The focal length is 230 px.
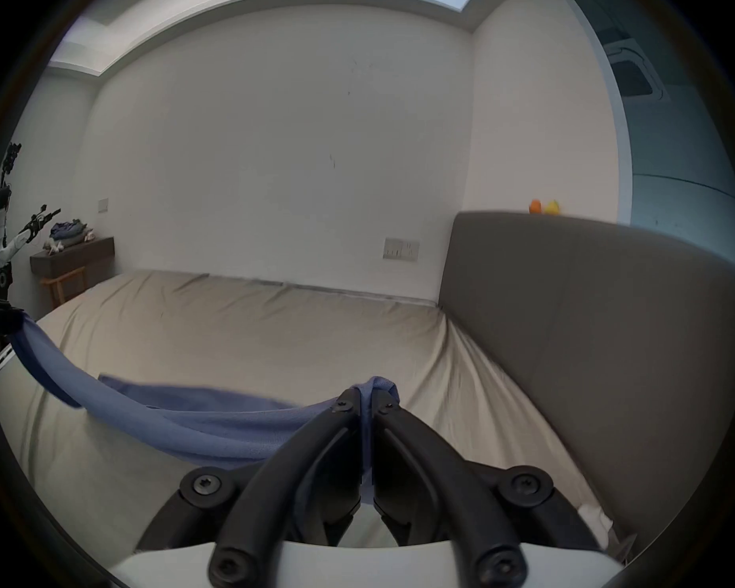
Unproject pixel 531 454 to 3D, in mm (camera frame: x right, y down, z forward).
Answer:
(333, 324, 297)

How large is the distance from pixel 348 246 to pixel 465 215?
59.5 centimetres

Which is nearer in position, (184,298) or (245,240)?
(184,298)

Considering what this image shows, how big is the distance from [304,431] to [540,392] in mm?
636

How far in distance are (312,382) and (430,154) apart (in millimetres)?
1089

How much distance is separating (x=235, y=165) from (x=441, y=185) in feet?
3.481

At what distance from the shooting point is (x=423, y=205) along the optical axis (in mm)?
1028

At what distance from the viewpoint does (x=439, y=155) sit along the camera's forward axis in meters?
0.940

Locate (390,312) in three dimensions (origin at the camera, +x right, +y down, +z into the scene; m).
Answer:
(0.098, 0.076, 0.941)

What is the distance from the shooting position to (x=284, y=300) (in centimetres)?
89.8

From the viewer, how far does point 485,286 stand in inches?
31.69

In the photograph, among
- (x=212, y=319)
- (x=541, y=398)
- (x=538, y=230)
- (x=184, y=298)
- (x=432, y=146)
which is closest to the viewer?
(x=541, y=398)

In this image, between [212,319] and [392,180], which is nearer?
[212,319]

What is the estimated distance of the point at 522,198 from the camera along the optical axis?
0.663m

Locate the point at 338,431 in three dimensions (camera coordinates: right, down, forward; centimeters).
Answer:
(-1.1, 5.1, 7.3)

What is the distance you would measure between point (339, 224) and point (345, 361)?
70.6 cm

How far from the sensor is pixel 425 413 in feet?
1.380

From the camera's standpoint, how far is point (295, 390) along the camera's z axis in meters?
0.441

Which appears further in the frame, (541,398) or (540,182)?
(540,182)

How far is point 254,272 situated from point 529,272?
1.232 m

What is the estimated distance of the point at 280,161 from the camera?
932 mm

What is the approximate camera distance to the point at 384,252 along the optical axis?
1104 mm

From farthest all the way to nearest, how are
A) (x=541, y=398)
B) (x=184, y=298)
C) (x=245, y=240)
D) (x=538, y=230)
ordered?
(x=245, y=240)
(x=184, y=298)
(x=538, y=230)
(x=541, y=398)
